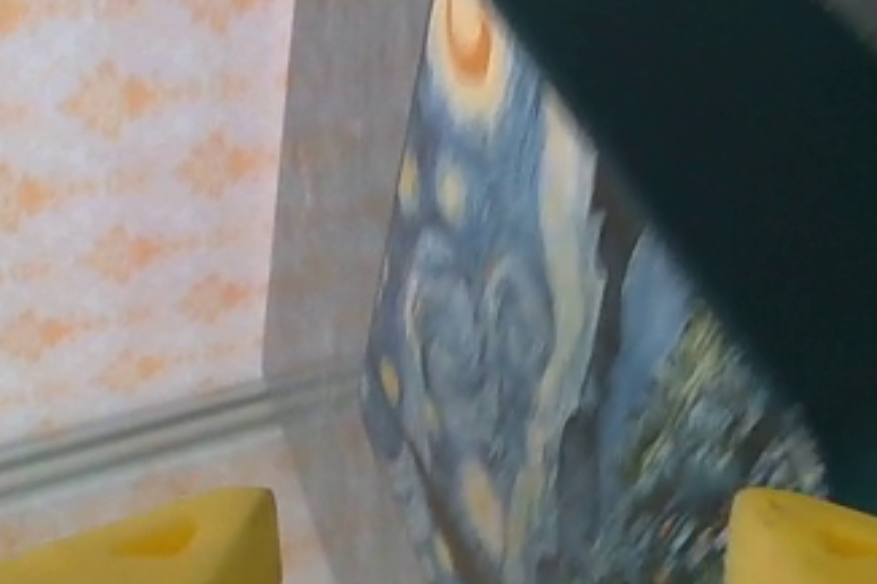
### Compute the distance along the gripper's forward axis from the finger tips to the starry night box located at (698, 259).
6.5 cm or so.

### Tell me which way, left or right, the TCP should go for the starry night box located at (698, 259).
Easy: right.

